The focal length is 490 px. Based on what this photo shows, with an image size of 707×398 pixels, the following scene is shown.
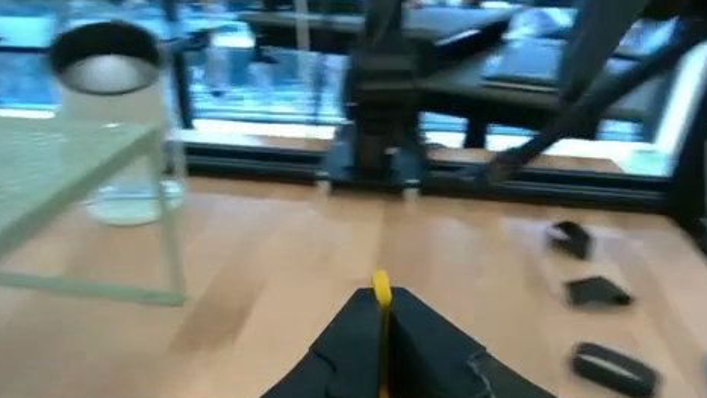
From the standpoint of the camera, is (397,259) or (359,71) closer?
(397,259)

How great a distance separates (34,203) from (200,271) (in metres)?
0.226

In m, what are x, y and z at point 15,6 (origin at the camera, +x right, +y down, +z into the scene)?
(-2.164, -1.231, 3.090)

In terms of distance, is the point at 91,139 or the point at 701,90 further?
the point at 701,90

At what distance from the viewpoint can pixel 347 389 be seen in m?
0.061

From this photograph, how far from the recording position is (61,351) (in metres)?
0.345

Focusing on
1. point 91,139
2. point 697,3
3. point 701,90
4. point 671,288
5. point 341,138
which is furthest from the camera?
point 341,138

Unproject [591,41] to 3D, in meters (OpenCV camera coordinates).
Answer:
(0.057, -0.038, 0.121)

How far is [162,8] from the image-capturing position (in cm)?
308.5

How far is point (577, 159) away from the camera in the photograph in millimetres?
712

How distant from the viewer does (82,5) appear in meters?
3.088

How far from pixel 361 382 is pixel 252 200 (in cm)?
53.2

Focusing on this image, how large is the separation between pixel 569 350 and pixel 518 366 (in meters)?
0.048

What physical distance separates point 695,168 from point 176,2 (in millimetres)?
3152

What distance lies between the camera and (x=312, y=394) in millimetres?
60

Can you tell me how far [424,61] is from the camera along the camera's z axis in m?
0.860

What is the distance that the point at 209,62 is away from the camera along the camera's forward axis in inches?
102.98

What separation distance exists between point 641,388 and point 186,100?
222.8 cm

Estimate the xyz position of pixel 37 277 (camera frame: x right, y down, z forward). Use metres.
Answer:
(-0.283, 0.070, 0.421)

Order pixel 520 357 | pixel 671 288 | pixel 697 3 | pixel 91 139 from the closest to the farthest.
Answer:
pixel 697 3 < pixel 91 139 < pixel 520 357 < pixel 671 288

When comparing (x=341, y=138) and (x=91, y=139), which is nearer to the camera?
(x=91, y=139)

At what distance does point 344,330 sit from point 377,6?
48.6 cm

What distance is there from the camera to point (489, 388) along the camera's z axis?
6.3cm
